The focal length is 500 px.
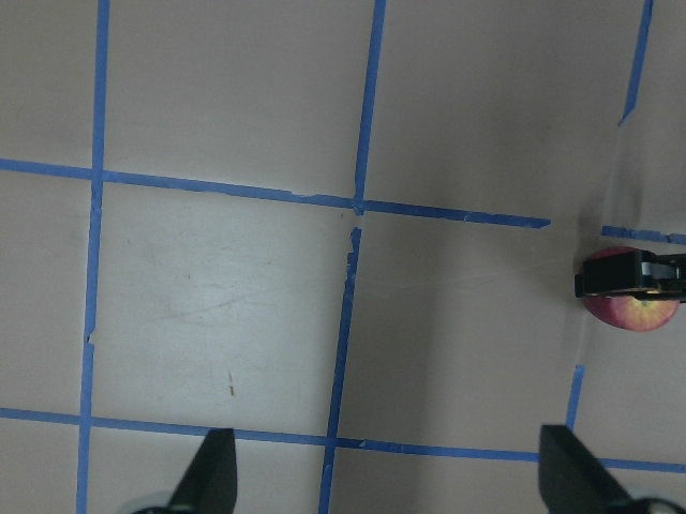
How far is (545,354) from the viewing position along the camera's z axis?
1.619 ft

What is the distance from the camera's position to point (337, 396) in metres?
0.49

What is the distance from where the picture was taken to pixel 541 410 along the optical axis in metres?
0.50

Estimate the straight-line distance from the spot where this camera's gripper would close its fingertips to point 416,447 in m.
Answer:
0.37

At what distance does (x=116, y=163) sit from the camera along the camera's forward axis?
44.9 cm

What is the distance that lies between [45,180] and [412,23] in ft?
1.18

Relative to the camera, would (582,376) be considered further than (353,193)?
Yes

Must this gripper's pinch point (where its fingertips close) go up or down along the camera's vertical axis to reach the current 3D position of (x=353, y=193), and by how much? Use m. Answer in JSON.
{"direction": "up", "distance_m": 0.119}

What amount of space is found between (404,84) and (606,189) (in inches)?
8.50

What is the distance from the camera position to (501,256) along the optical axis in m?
0.48

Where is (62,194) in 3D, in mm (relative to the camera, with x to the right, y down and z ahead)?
(-257, -59, 451)

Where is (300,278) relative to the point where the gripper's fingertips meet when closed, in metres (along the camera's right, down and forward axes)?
(-0.055, -0.039, 0.311)

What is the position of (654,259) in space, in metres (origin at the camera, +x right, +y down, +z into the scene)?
(0.232, 0.000, 0.373)

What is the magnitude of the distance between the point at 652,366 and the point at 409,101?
359mm

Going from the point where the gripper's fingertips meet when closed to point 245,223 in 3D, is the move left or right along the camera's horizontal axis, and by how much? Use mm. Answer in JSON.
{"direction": "left", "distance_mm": 105}

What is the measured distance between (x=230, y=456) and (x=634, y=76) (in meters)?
0.49

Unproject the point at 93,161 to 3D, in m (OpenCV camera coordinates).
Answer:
(-0.227, -0.088, 0.448)

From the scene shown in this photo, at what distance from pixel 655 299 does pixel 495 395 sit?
0.18 metres

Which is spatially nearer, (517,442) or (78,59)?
(78,59)

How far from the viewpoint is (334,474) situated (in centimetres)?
50.2

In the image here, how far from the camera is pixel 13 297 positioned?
18.20 inches

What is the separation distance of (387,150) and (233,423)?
304mm

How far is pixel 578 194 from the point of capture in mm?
471

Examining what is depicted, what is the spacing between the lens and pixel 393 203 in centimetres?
46.5

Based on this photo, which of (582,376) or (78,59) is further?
(582,376)
